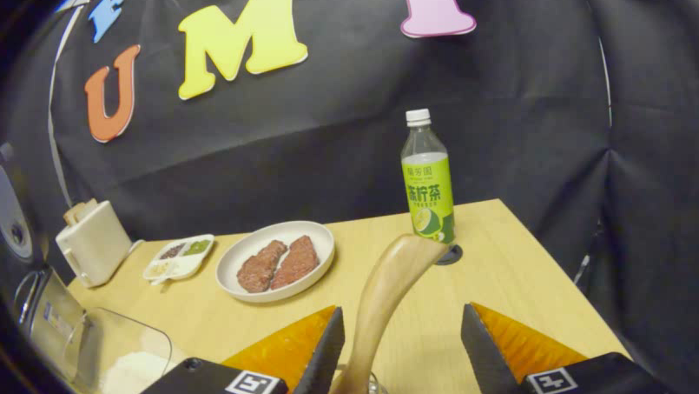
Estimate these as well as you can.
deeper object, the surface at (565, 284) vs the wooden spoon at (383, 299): The surface at (565, 284)
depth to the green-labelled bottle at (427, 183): 33 cm
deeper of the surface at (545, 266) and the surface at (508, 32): The surface at (508, 32)
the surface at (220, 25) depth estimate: 51 cm
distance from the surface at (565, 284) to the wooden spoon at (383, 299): 25 cm
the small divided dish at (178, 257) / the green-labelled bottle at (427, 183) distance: 52 cm
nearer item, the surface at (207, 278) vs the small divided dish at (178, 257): The surface at (207, 278)
